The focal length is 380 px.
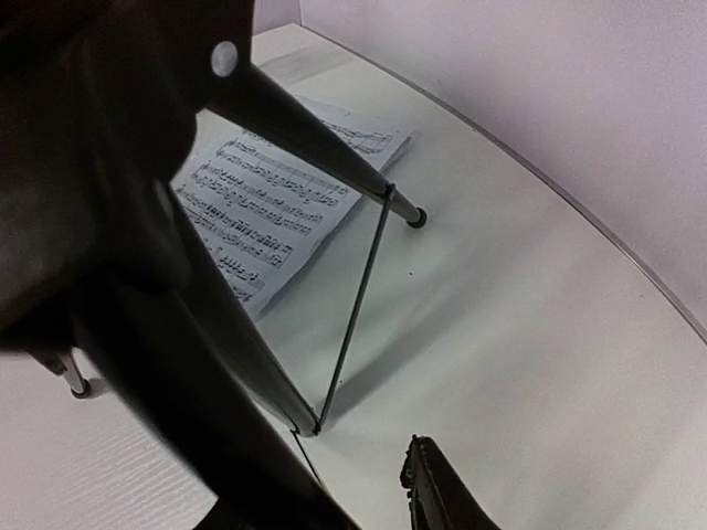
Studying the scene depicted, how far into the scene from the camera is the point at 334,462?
24.2 cm

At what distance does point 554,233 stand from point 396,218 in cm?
16.0

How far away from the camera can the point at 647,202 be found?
28.9 cm

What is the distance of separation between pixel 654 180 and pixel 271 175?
394mm

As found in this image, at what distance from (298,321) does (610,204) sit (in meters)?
0.34

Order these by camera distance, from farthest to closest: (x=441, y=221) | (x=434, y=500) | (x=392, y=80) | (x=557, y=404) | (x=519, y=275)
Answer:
(x=392, y=80) > (x=441, y=221) > (x=519, y=275) > (x=557, y=404) > (x=434, y=500)

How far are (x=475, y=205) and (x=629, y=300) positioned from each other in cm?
18.2

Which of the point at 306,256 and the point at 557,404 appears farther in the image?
the point at 306,256

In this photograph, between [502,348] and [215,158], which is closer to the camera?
[502,348]

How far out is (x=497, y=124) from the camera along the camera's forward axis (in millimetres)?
419

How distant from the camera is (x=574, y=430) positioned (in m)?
0.24

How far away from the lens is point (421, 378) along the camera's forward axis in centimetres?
27.2

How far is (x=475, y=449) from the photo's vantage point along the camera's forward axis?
9.41 inches

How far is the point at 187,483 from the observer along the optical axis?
0.764 ft

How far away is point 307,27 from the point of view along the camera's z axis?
0.66 m

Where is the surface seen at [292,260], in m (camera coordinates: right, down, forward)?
(-0.047, -0.005, 0.332)

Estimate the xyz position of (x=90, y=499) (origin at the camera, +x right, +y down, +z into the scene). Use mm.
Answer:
(-208, 190, 220)
